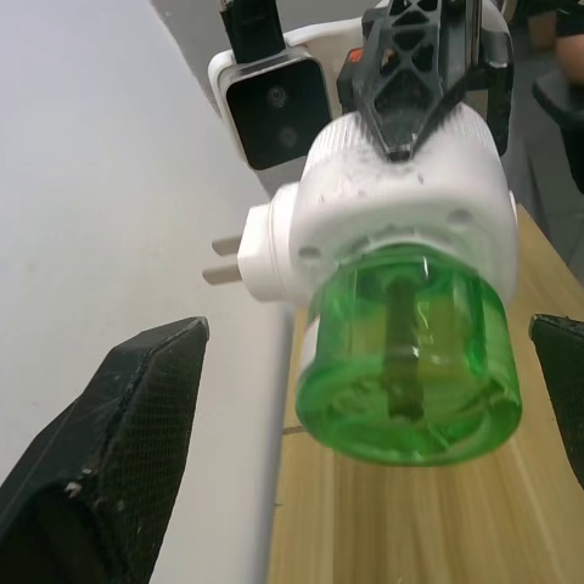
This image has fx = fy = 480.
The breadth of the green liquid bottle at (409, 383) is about 40 mm.
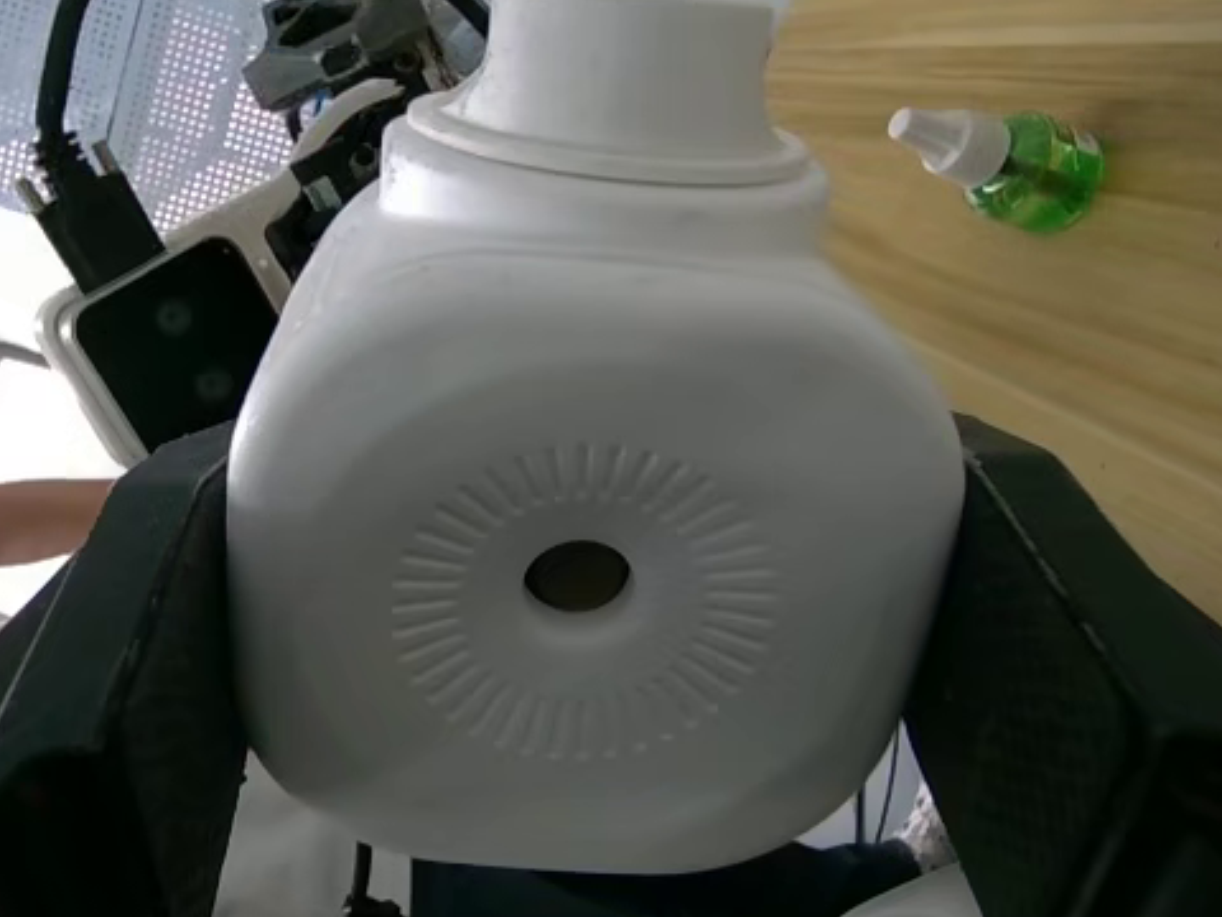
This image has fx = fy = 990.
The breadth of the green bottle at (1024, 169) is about 38 mm.
